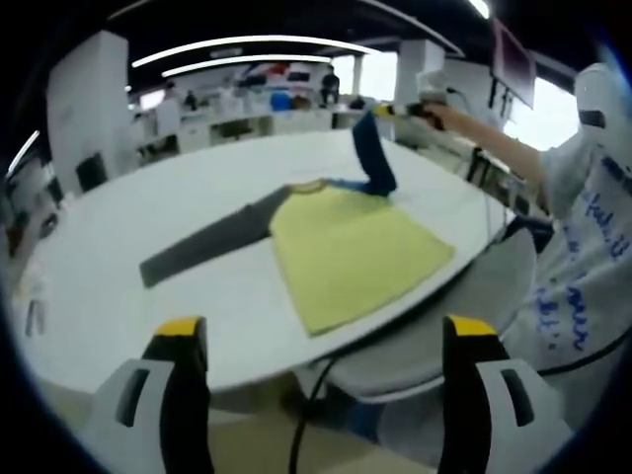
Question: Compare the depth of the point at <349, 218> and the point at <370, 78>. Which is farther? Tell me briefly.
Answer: It would be the point at <370, 78>.

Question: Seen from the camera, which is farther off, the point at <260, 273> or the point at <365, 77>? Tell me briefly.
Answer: I'd go with the point at <365, 77>.

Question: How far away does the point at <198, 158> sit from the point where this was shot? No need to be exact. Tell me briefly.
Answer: About 86 centimetres.

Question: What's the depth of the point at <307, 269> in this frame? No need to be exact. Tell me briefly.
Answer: Looks like 37 centimetres.

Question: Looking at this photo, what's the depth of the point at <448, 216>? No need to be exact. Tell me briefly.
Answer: Roughly 55 centimetres.

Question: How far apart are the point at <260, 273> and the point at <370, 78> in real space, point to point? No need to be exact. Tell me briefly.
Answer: Around 668 centimetres, point to point.

